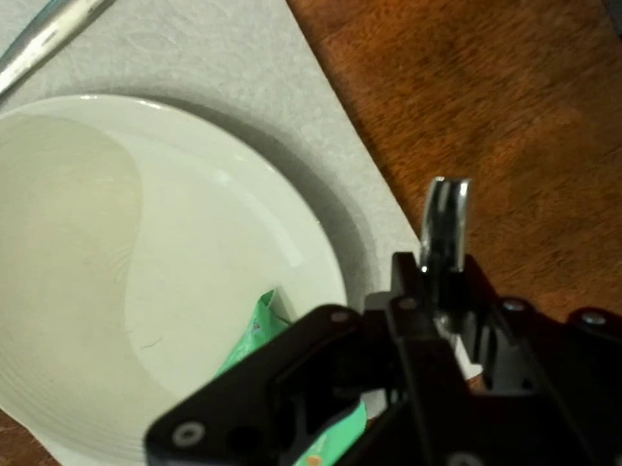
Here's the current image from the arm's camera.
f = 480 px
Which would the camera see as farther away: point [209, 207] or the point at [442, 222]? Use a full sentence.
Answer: From the camera's viewpoint, the farther of point [209, 207] and the point at [442, 222] is point [209, 207].
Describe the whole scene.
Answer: A black gripper holds a shiny metal utensil over a brown wooden table. Beside it, a round white dish rests on a pale textured mat, with a green wrapper partly hidden behind the gripper. Part of another metal utensil shows in the upper left corner.
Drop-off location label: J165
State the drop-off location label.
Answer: The drop-off location label is J165.
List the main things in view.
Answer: White dish, green wrapper, metal utensils, white mat, wooden table, black gripper
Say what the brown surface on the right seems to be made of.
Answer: It seems to be made of wood.
